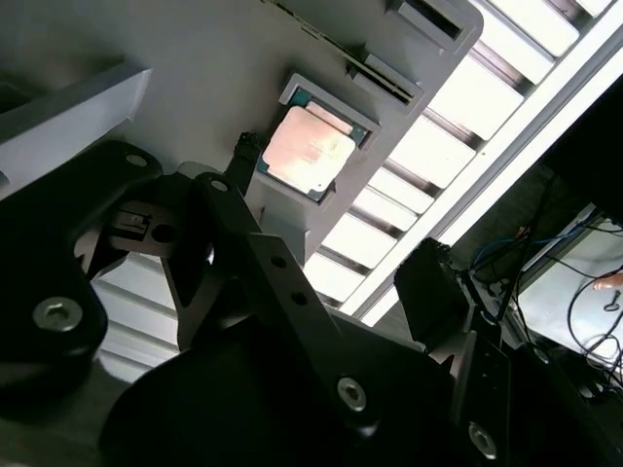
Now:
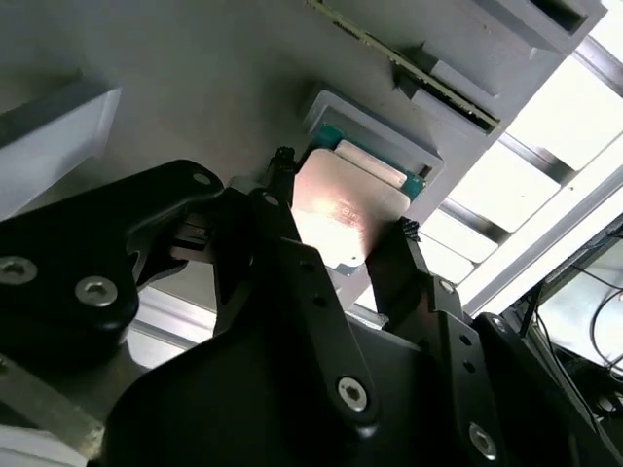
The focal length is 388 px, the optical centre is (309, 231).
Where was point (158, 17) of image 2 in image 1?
[180, 21]
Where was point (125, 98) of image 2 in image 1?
[153, 78]
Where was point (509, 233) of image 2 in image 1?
[442, 190]
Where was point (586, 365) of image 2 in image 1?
[566, 353]
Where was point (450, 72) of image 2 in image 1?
[378, 62]
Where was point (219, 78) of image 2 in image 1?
[222, 65]
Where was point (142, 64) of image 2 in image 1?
[167, 54]
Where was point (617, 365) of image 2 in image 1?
[593, 352]
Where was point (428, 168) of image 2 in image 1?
[370, 132]
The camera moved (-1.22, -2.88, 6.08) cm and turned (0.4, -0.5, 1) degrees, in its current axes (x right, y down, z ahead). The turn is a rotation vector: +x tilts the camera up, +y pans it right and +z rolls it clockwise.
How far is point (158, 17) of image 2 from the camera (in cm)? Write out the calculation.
In image 1: (180, 21)
Lens distortion: small
With the camera's turn undone = (180, 21) rotated by (-0.4, 0.5, -1) degrees = (181, 27)
Shift in x = 181 − 158 = 23 px
Pixels from centre = 181 − 309 = -128 px
Depth = (focal length × move right − pixels from centre × move ahead) ÷ shift = (388 × (-1.22) − (-128) × 6.08) ÷ 23 = (-473.36 − (-778.24)) ÷ 23 = 304.88 ÷ 23 = 13.3 cm
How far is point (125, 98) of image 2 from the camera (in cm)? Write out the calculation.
In image 1: (153, 78)
Lens distortion: small
With the camera's turn undone = (153, 78) rotated by (-0.4, 0.5, -1) degrees = (155, 84)
Shift in x = 155 − 125 = 30 px
Pixels from centre = 155 − 309 = -154 px
Depth = (focal length × move right − pixels from centre × move ahead) ÷ shift = (388 × (-1.22) − (-154) × 6.08) ÷ 30 = (-473.36 − (-936.32)) ÷ 30 = 462.96 ÷ 30 = 15.4 cm
